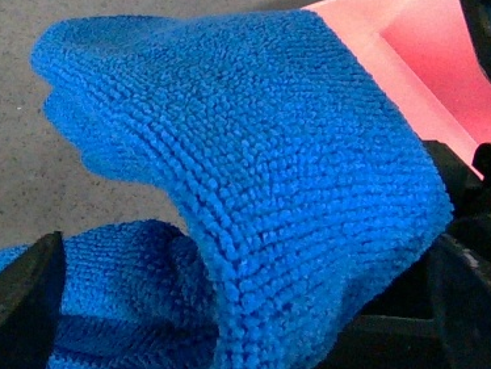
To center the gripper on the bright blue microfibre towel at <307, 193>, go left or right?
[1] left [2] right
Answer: 2
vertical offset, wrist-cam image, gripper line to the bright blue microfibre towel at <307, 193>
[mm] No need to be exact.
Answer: Up: 18 mm.
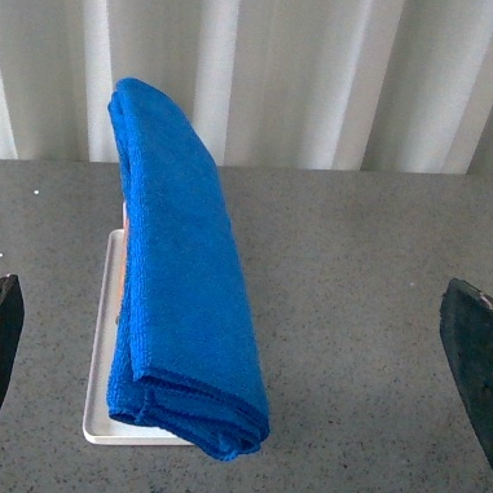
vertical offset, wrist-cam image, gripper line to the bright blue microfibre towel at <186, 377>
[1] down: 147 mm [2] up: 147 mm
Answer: 1
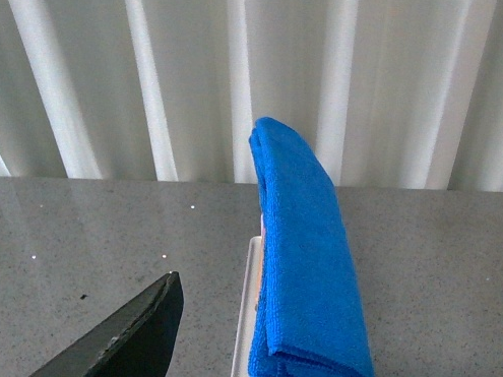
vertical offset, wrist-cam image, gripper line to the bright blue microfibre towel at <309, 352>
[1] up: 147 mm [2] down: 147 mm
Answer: 2
